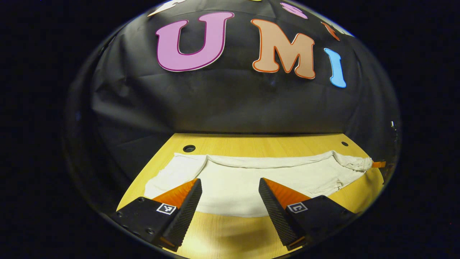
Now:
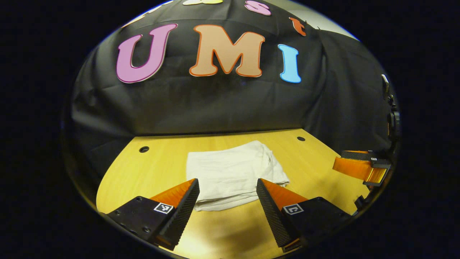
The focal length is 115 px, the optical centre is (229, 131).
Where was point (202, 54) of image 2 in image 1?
[264, 49]
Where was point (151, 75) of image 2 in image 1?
[208, 64]
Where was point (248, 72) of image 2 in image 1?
[305, 73]
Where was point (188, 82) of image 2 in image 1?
[248, 76]
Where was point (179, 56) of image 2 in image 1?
[238, 47]
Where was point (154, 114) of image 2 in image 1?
[205, 109]
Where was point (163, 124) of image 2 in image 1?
[213, 120]
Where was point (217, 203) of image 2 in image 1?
hidden
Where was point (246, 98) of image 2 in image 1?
[302, 99]
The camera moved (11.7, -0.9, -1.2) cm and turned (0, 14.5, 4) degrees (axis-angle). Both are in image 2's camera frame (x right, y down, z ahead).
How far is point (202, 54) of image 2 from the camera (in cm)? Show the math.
Match in image 1: (264, 49)
Lens distortion: too large to triangulate
Depth by eye ≈ 33.7 cm
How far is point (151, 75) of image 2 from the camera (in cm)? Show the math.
Match in image 1: (208, 64)
Lens distortion: too large to triangulate
Depth by eye ≈ 32.6 cm
